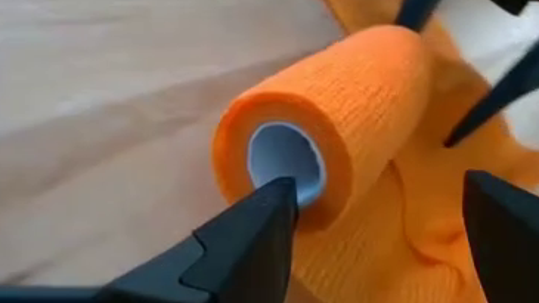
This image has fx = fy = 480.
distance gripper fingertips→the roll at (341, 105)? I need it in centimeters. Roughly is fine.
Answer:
2 cm
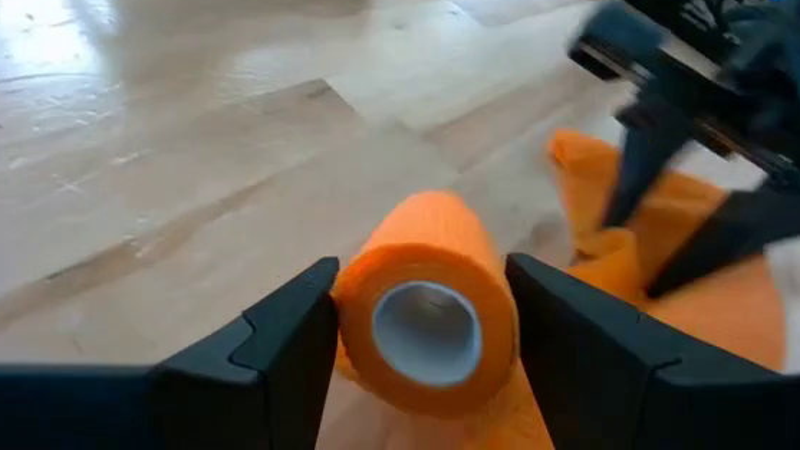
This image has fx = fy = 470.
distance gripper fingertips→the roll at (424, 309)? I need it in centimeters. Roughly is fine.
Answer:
2 cm
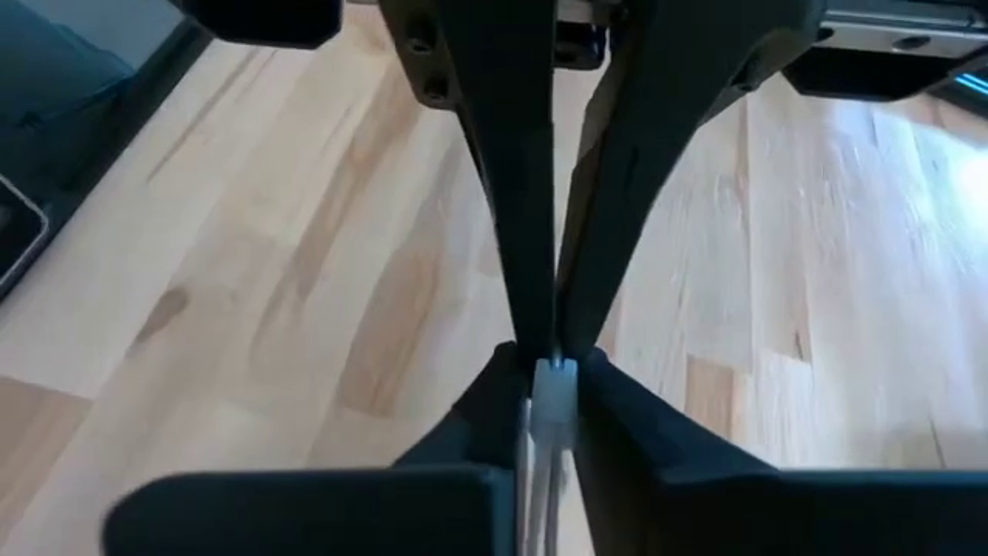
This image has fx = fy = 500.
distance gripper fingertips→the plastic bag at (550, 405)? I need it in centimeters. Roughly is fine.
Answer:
2 cm
